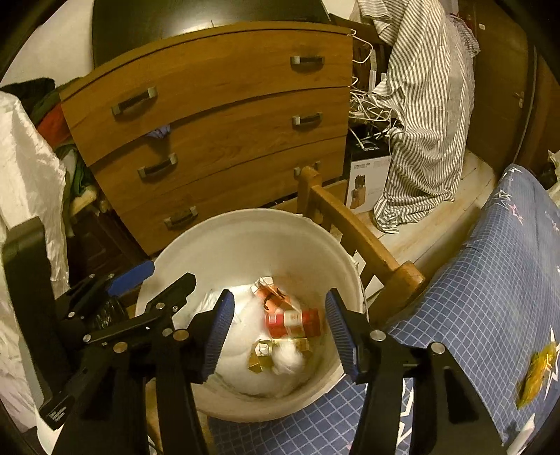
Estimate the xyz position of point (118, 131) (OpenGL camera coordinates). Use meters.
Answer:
(-0.346, 0.234, -0.320)

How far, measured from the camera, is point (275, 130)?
52.9 centimetres

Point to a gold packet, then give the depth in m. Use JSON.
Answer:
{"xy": [260, 357], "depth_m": 0.297}

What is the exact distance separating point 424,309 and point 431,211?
3.365 ft

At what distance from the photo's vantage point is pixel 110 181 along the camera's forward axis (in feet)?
1.268

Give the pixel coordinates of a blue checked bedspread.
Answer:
[490,280]

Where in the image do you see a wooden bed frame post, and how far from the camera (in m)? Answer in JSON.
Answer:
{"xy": [350, 224], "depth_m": 0.269}

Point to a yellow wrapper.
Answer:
[537, 371]

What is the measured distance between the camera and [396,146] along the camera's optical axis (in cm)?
71.8

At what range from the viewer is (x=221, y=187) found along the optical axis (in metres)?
0.578

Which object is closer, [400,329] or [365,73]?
[400,329]

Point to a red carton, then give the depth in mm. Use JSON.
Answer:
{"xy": [292, 320], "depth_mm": 323}

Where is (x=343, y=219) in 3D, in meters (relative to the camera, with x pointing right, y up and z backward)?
(0.085, 0.028, -0.278)

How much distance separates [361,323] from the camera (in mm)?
85

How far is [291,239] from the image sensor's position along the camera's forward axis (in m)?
0.282

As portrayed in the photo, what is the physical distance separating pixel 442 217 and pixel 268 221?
3.659 feet

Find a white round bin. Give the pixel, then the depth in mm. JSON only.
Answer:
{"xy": [244, 238], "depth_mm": 295}

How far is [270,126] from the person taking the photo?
513mm

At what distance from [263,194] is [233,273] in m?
0.392

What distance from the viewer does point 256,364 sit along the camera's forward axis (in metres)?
0.292

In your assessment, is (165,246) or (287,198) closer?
(165,246)

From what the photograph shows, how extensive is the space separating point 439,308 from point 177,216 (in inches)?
24.66

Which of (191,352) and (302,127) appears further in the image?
(302,127)
